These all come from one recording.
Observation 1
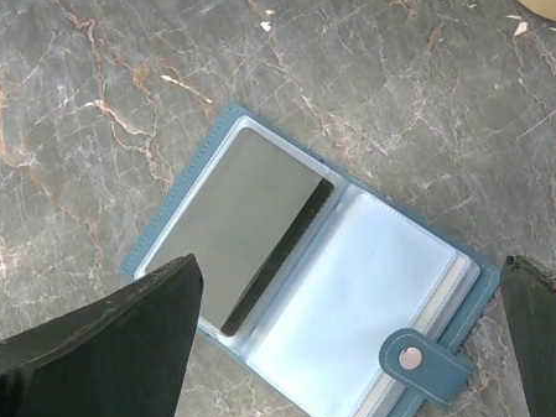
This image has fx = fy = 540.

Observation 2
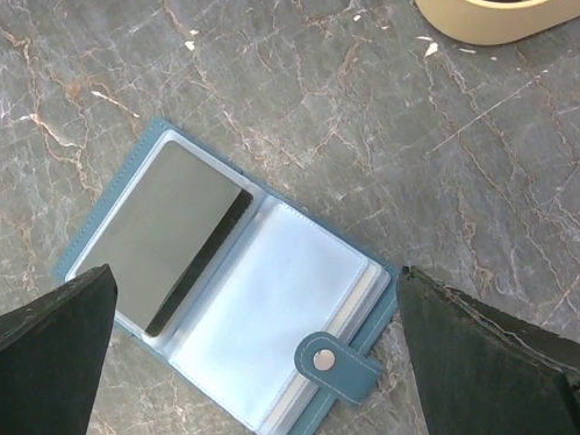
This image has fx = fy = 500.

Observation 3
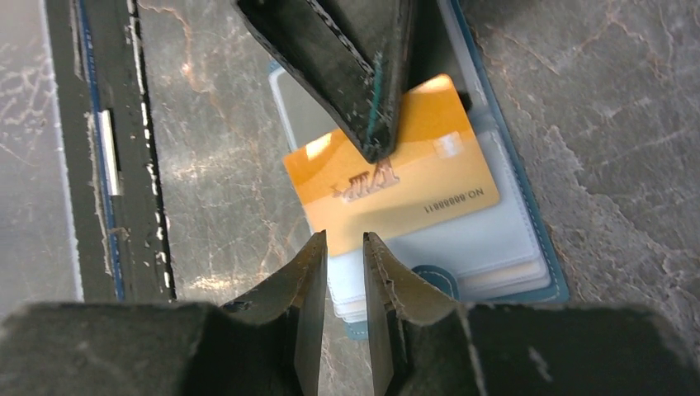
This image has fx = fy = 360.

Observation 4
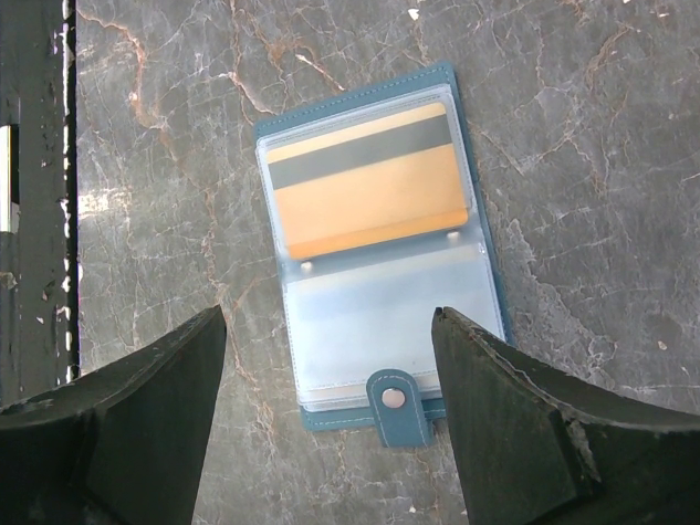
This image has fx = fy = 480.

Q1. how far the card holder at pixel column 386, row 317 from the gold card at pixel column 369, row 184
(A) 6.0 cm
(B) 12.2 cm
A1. A

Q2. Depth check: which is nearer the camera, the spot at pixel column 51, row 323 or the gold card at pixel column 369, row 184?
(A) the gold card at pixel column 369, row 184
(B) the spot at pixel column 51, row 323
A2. A

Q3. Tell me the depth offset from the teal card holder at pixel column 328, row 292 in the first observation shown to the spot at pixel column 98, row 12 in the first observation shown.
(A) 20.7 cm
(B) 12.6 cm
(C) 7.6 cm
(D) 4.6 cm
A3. C

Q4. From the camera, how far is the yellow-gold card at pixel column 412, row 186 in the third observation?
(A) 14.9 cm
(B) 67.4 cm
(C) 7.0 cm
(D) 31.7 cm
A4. A

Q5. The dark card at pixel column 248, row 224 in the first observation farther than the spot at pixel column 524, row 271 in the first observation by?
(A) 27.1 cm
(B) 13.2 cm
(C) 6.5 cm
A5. B

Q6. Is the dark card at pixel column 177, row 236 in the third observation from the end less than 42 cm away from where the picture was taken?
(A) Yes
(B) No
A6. A

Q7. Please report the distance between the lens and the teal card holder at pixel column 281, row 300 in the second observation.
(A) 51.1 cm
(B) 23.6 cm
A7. B

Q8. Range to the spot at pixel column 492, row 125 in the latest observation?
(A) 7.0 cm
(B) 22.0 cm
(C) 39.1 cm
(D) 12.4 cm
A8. B

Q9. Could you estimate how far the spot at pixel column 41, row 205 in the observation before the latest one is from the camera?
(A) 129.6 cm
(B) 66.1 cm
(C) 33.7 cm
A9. C

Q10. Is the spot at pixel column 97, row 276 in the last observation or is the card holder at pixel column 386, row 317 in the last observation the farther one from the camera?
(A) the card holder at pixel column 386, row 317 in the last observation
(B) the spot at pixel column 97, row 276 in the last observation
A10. B

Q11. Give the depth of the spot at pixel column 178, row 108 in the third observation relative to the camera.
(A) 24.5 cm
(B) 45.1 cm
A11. A

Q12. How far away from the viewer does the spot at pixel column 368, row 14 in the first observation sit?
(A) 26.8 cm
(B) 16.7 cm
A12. A

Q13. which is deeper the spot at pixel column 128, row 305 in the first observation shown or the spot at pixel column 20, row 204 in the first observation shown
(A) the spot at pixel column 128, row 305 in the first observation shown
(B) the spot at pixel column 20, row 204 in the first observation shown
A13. B

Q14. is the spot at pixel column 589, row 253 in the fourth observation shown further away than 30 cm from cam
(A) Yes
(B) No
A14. B

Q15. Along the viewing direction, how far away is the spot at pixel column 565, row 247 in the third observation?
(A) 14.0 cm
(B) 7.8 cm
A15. A

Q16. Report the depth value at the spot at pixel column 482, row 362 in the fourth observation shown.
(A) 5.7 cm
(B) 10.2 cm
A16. B

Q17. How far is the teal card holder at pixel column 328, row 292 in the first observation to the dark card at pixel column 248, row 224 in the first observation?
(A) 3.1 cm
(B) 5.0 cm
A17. B

